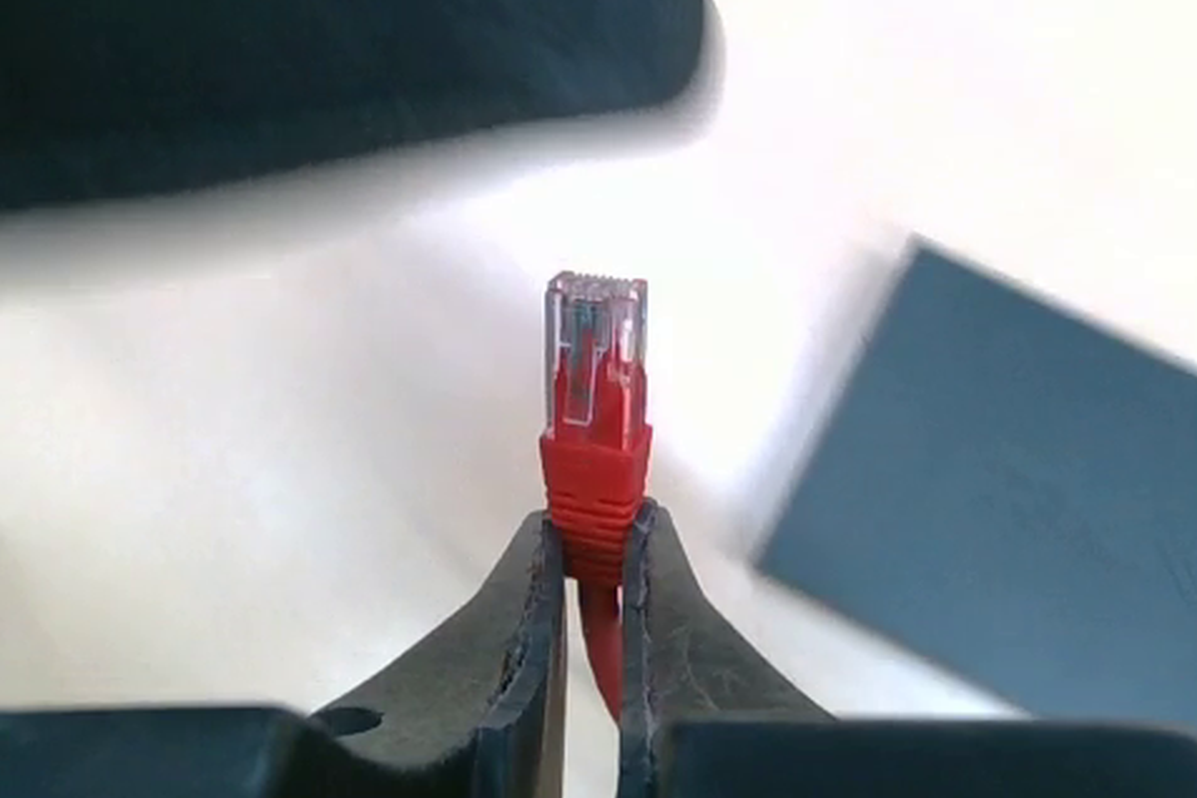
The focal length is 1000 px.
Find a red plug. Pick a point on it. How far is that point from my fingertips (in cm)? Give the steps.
Where the fingertips would meet: at (602, 534), depth ≈ 14.9 cm
Red plug: at (595, 437), depth ≈ 13.1 cm
Forward = object depth − fingertip depth = 13.1 − 14.9 = -1.8 cm
Right of the fingertips ≈ 0.0 cm
Down from the fingertips ≈ -1.5 cm
Total distance = √(forward² + right² + down²) = √((-1.8)² + 0.0² + (-1.5)²) = 2.3 cm
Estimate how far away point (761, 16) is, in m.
0.314
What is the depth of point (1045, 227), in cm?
29.5
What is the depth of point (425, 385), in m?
0.299
